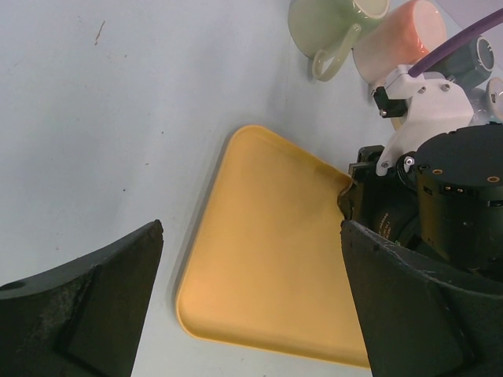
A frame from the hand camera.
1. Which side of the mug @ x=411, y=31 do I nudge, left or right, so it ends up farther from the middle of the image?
left
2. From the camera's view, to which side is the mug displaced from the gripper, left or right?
right
